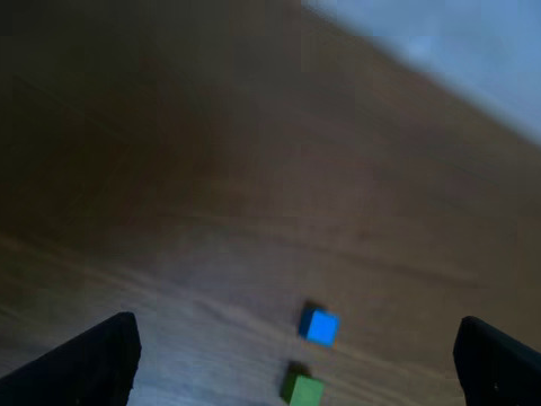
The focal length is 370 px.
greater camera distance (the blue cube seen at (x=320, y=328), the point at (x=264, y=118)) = point at (x=264, y=118)
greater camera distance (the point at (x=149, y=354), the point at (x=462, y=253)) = point at (x=462, y=253)
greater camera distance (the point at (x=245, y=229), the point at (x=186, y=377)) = point at (x=245, y=229)
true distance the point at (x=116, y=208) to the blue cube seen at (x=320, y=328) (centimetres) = 22
